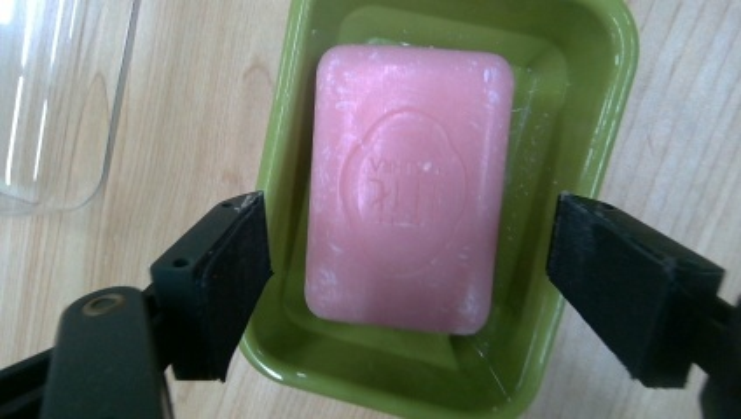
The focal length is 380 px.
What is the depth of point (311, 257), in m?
0.102
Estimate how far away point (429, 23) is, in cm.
11.4
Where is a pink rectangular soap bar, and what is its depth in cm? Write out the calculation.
Position in the image: (406, 187)
Edges: (389, 328), (418, 48)
Size in pixels = √((418 − 389)² + (328 − 48)²) = 281 px
True size ≈ 7.1 cm
Depth = focal length × true size ÷ size in pixels = 380 × 7.1 ÷ 281 = 9.6 cm
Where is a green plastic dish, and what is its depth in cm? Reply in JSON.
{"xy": [603, 86], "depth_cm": 9.6}
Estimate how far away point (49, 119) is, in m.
0.149
